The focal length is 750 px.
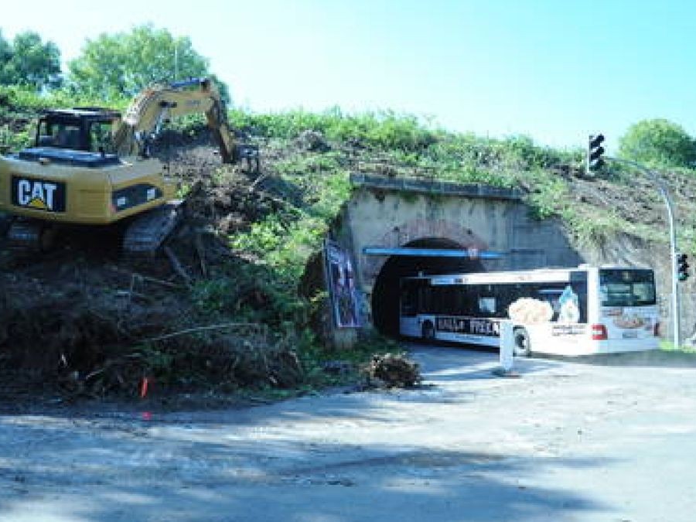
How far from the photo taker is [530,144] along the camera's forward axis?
3245 centimetres

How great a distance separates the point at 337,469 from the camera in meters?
6.74

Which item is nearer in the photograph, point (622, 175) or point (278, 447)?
point (278, 447)

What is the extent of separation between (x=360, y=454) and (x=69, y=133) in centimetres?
953

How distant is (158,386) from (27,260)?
522 cm

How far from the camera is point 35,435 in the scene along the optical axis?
7.52 m

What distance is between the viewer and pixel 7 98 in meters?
24.4

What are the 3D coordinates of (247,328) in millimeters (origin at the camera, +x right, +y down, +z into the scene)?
(-1633, 1098, 12197)

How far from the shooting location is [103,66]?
6240cm

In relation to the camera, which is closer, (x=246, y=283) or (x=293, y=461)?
(x=293, y=461)

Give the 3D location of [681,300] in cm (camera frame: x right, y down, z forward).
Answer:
(984, 116, 2186)

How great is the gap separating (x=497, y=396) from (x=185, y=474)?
673cm

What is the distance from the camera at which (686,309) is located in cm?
2172

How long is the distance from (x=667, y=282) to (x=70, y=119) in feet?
57.0

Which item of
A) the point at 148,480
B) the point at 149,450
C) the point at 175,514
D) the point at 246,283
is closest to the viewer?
the point at 175,514

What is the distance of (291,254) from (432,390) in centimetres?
513

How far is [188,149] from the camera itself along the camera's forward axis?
78.6 ft

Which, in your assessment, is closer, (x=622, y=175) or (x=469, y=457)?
(x=469, y=457)

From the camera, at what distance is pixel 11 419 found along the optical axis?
27.1 ft

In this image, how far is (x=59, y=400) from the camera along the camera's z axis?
941 cm

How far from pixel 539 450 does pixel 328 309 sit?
352 inches

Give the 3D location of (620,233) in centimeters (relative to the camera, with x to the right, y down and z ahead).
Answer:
(863, -86, 2349)

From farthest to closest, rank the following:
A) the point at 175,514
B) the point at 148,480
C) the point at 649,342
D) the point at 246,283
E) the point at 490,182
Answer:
the point at 490,182
the point at 649,342
the point at 246,283
the point at 148,480
the point at 175,514
